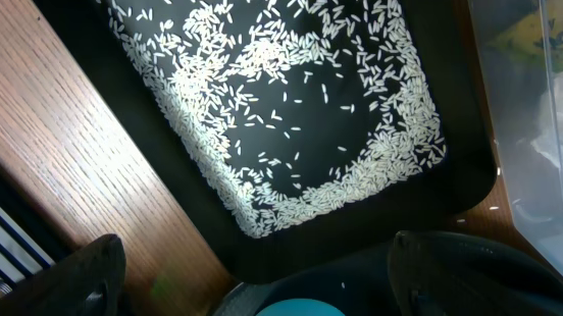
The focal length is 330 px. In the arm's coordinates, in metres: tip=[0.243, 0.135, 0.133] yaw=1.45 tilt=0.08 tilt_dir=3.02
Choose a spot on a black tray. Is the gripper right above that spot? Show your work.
Black tray: pixel (82, 10)
Spot straight below the gripper: (257, 107)
Offset right in the image ≈ -0.105 m
Offset up in the image ≈ 0.061 m
Image right, in the arm's axes = (cos(yaw), sin(yaw)) = (cos(1.45), sin(1.45)) = (0.121, 0.993)
Image up, in the arm's axes = (-sin(yaw), cos(yaw)) = (-0.993, 0.121)
Move = offset right * image right + offset up * image up = -0.105 * (0.121, 0.993) + 0.061 * (-0.993, 0.121) = (-0.073, -0.097) m
New position = tip + move = (0.243, 0.135) + (-0.073, -0.097) = (0.170, 0.038) m
Distance to move = sqrt((-0.073)^2 + (-0.097)^2) = 0.121 m
Lined up (within 0.02 m)? 0.121 >= 0.02, so no
